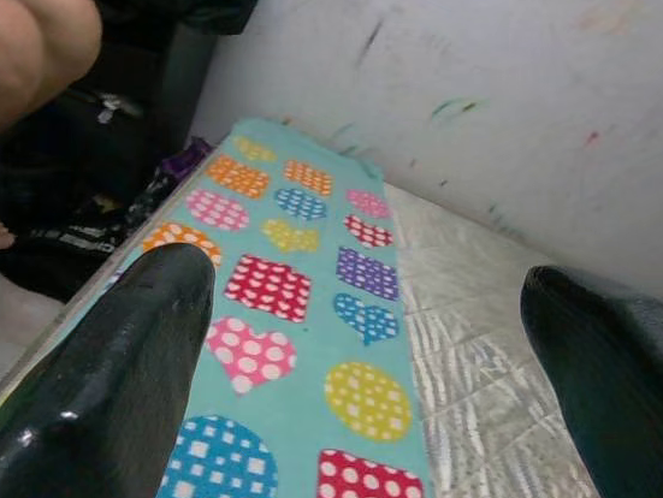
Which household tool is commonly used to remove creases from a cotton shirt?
A clothes iron.
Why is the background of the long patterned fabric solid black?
It is turquoise, not black.
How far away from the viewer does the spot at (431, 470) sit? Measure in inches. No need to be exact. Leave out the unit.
24
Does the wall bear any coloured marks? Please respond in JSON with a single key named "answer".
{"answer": "yes"}
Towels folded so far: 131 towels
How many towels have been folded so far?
A total of 131 towels have been folded so far.
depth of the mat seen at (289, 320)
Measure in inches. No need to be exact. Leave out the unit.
29
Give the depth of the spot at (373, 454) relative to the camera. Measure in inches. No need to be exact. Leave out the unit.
23
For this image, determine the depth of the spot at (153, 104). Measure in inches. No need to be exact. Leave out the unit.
42
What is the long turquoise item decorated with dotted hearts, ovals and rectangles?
It is a long piece of patterned fabric, similar to a mat or cover.
